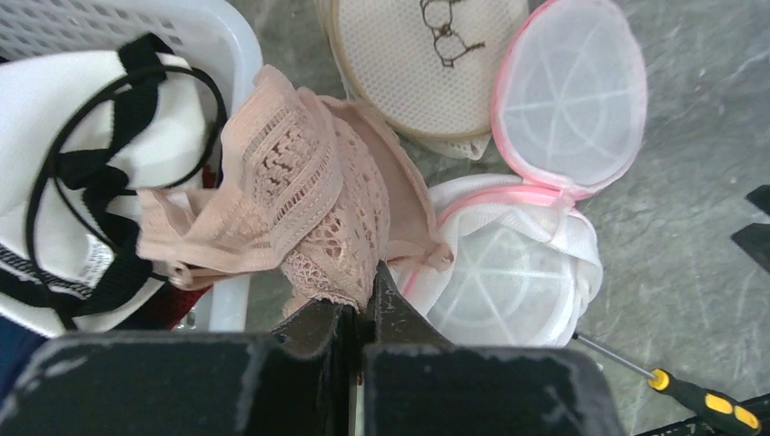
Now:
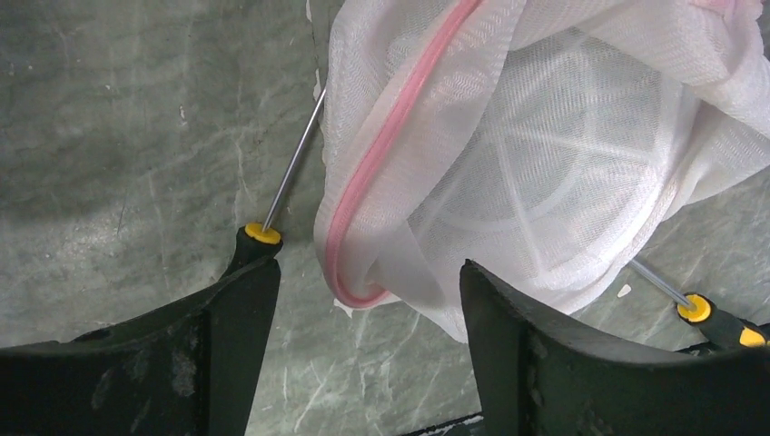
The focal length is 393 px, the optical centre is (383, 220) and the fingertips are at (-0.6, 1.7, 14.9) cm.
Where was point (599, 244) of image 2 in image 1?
[547, 328]
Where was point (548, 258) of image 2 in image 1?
[518, 339]
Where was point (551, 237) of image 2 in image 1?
[518, 327]
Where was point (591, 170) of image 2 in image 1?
[533, 285]
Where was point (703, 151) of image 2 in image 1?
[581, 271]
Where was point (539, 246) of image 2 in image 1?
[512, 333]
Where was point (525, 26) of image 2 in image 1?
[467, 228]
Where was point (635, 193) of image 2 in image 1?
[560, 296]
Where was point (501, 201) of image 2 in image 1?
[485, 308]
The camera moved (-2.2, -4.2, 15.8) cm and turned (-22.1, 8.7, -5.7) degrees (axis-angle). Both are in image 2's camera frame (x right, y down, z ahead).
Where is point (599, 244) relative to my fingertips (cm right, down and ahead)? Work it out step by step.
Match in image 1: (547, 328)
Lens distortion: small
With the camera's turn undone = (547, 328) rotated by (22.1, -8.7, 5.7) degrees = (473, 184)
Parallax in x = 473 − 599 = -126 px
Pixels from centre = 473 − 383 = 90 px
Depth = (focal length × move right − pixels from centre × move ahead) / parallax = (393 × (-2.2) − 90 × 15.8) / (-126) = (-864.6 − 1422) / (-126) = -2286.6 / (-126) = 18.1 cm
Right of the camera = (x − centre x) × depth / focal length = (599 − 383) × 18.1 / 393 = 9.9 cm
Down from the camera = (y − centre y) × depth / focal length = (244 − 220) × 18.1 / 393 = 1.1 cm
From the fingertips = (right, down, depth) − fingertips = (9.9, 1.1, 18.1) − (-0.6, 1.7, 14.9) = (10.5, -0.6, 3.2) cm
Would the fingertips close on that exact spot? no
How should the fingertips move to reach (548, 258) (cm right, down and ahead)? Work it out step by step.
Match in image 1: (518, 339)
Lens distortion: small
With the camera's turn undone = (518, 339) rotated by (22.1, -8.7, 5.7) degrees = (445, 191)
Parallax in x = 445 − 548 = -103 px
Pixels from centre = 445 − 383 = 62 px
Depth = (focal length × move right − pixels from centre × move ahead) / parallax = (393 × (-2.2) − 62 × 15.8) / (-103) = (-864.6 − 979.6) / (-103) = -1844.2 / (-103) = 17.9 cm
Right of the camera = (x − centre x) × depth / focal length = (548 − 383) × 17.9 / 393 = 7.5 cm
Down from the camera = (y − centre y) × depth / focal length = (258 − 220) × 17.9 / 393 = 1.7 cm
From the fingertips = (right, down, depth) − fingertips = (7.5, 1.7, 17.9) − (-0.6, 1.7, 14.9) = (8.1, 0.0, 3.0) cm
Would the fingertips close on that exact spot? no
